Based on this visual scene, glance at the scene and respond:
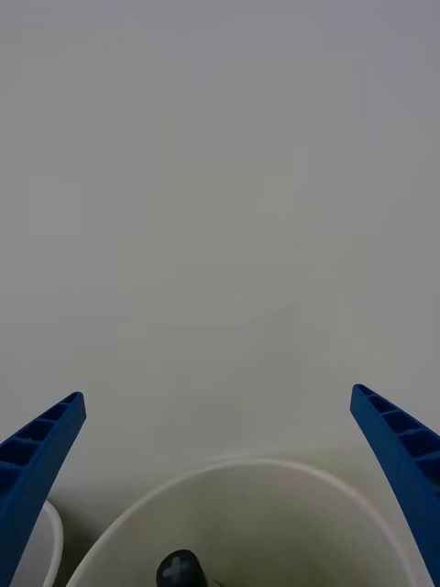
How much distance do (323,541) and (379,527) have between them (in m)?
0.064

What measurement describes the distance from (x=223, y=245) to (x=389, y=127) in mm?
127

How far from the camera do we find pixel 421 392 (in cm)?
25.5

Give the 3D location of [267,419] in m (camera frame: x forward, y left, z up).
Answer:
(0.268, -0.036, -0.094)

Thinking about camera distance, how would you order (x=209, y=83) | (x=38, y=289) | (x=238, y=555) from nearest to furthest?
(x=209, y=83)
(x=38, y=289)
(x=238, y=555)

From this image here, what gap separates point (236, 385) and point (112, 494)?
0.147 metres

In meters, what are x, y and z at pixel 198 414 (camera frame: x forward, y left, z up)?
(0.271, 0.015, -0.090)

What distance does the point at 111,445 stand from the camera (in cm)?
28.3

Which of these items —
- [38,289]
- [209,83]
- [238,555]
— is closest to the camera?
[209,83]

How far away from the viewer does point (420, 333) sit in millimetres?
244

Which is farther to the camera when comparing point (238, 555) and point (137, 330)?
point (238, 555)

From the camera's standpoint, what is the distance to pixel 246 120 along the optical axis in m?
0.230

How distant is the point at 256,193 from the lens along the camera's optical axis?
0.236 metres

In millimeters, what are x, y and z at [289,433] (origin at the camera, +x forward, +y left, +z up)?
(270, -53, -105)

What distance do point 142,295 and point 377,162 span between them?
178 mm

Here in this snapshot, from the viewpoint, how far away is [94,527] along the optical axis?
0.306 m

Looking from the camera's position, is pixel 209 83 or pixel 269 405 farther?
pixel 269 405

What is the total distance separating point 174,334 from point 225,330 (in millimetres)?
37

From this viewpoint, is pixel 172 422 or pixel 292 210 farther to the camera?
pixel 172 422

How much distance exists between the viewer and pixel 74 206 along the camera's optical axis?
246mm

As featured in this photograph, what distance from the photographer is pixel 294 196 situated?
23.5 cm

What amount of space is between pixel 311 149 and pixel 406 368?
0.163m

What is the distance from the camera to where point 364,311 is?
243mm
